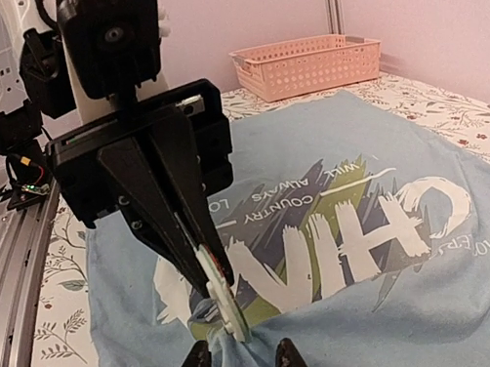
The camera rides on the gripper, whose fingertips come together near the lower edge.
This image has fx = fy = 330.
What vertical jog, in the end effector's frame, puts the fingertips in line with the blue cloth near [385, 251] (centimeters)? Down 6.6 centimeters.
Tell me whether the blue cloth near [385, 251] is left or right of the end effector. Right.
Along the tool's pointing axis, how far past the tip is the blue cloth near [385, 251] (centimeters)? Approximately 13.4 centimeters.
